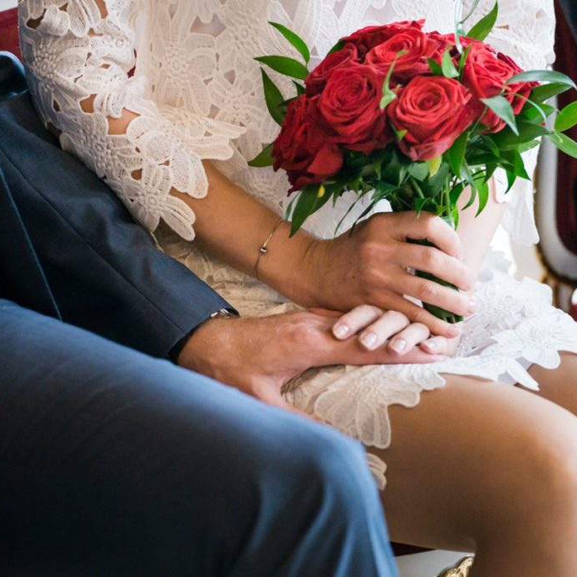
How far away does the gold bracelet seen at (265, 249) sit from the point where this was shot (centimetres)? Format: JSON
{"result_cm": 99.4}

